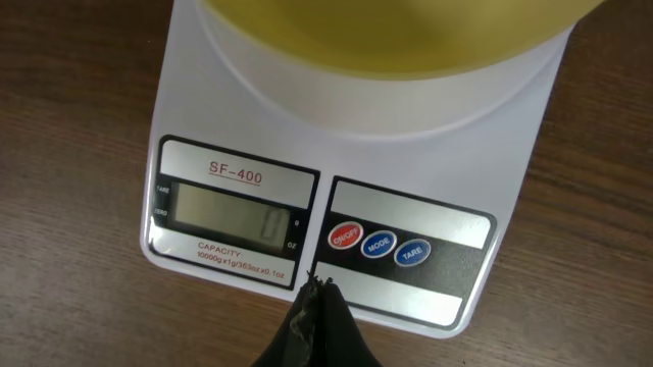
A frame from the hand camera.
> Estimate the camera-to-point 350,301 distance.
Approx. 14.7 cm
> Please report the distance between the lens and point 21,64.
Approx. 16.1 cm
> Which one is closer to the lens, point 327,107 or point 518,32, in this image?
Point 518,32
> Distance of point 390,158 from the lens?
Approx. 13.2 cm
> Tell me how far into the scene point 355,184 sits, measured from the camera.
Approx. 13.5 cm
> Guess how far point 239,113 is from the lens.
Approx. 13.3 cm
